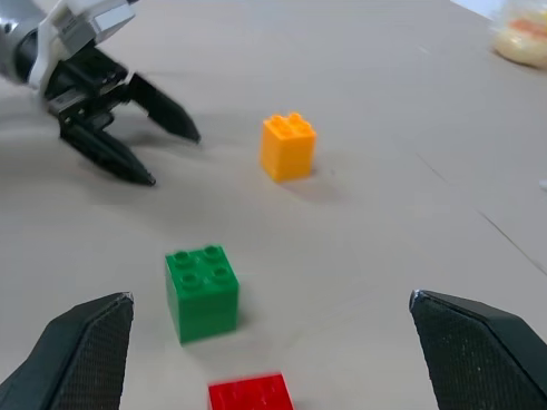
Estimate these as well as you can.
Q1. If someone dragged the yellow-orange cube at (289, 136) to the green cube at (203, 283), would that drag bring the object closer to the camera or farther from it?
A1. closer

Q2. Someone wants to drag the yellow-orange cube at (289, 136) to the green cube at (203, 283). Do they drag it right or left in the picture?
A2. left

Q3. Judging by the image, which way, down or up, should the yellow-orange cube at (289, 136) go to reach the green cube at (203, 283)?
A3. down

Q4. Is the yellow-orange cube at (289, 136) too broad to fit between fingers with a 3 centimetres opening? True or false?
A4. true

